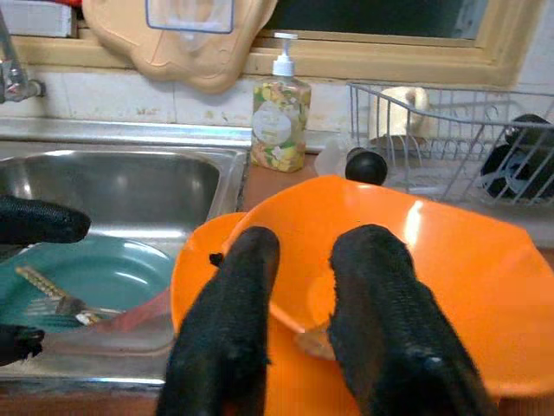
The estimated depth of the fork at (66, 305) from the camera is 15.5 in.
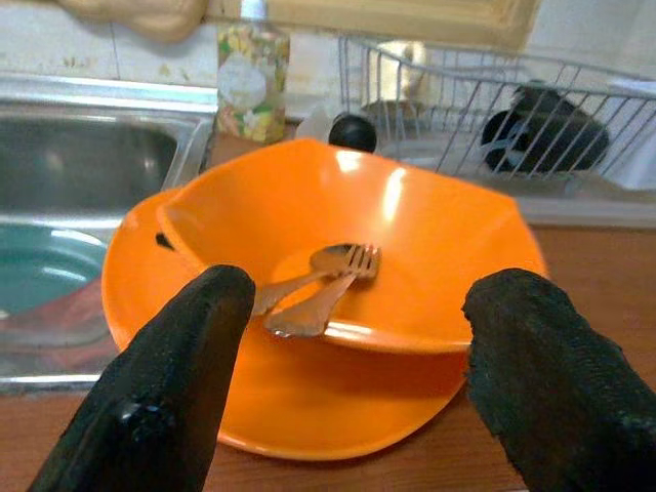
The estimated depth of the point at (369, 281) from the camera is 10.4 in.
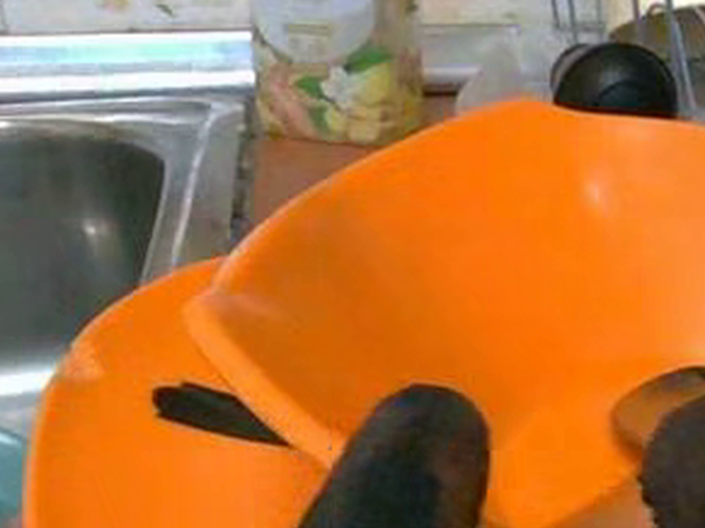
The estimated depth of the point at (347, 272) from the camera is 8.5 in.
